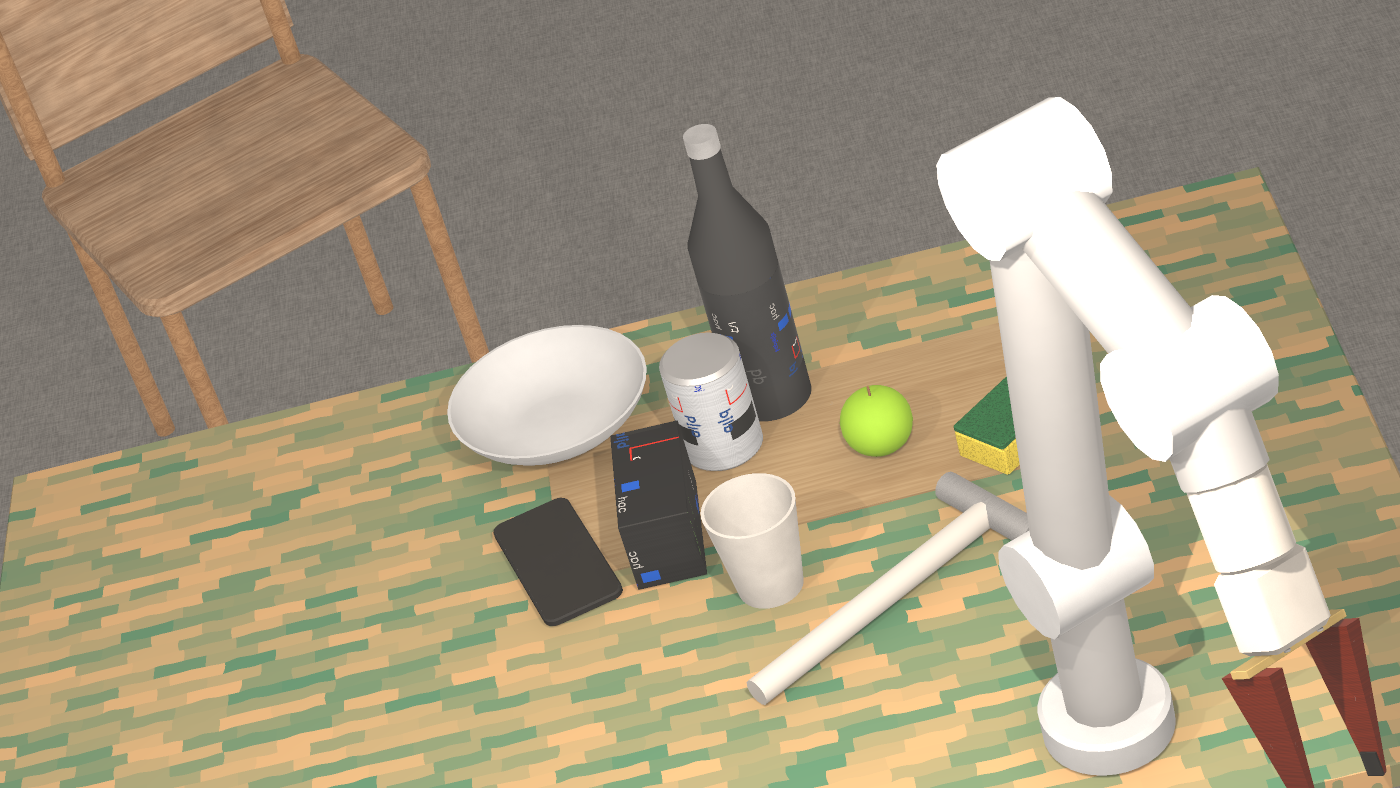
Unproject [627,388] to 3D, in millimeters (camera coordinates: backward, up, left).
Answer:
(-2831, 5, 69)

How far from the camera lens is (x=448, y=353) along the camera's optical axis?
4425 millimetres

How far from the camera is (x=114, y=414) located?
14.764 feet

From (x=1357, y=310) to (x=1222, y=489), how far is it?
2.13m

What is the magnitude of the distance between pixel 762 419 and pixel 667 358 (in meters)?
0.13

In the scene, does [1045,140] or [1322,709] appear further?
[1322,709]

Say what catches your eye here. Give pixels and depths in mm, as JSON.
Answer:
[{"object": "cup", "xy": [757, 537], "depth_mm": 2511}, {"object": "phone", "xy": [557, 561], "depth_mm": 2673}]

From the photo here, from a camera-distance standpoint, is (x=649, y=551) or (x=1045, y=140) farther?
(x=649, y=551)

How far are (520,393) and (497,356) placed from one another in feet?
0.14

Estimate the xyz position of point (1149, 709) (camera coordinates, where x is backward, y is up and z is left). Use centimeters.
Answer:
(-233.5, -24.7, -35.1)

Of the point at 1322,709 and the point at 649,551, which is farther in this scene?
the point at 649,551

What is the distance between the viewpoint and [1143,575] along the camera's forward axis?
2250mm

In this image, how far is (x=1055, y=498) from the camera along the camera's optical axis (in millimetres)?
2173

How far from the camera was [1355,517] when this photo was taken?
8.196 ft

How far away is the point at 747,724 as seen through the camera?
8.115 feet

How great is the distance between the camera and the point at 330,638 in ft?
8.79

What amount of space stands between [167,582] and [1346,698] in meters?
1.21

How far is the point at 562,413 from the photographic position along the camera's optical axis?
2.85 meters
